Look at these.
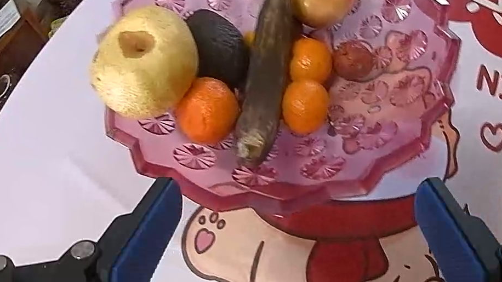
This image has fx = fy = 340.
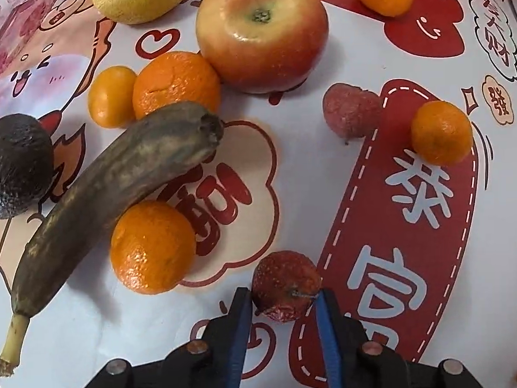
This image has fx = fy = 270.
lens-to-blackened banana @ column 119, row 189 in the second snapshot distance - 3.7 inches.
